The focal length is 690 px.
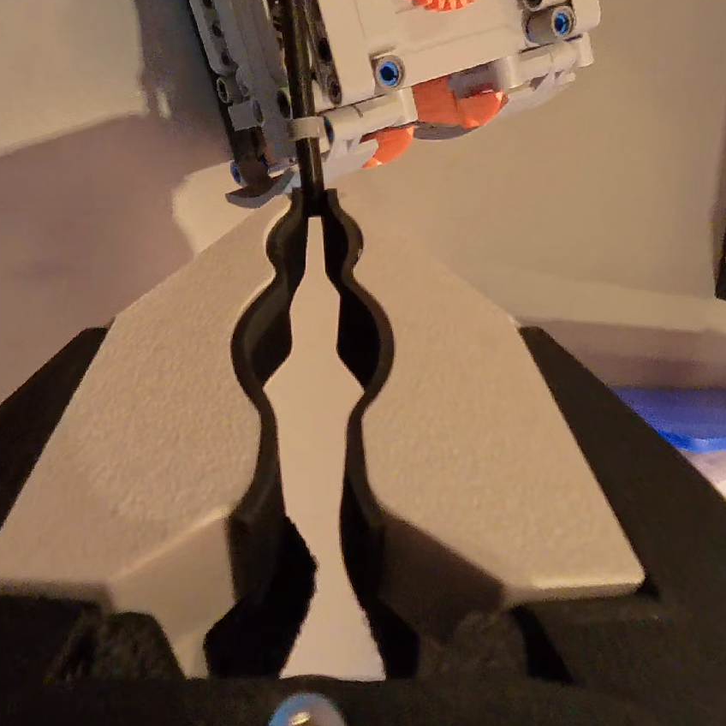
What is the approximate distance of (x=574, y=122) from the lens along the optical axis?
29.6 centimetres

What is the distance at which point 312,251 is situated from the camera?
0.239 metres

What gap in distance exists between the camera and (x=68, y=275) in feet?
0.704

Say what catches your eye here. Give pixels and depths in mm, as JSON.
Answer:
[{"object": "thin black axle rod", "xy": [299, 63], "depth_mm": 126}]

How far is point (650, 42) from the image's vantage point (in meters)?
0.304

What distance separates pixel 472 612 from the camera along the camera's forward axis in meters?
0.071

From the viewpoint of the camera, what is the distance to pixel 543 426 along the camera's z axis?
0.084m
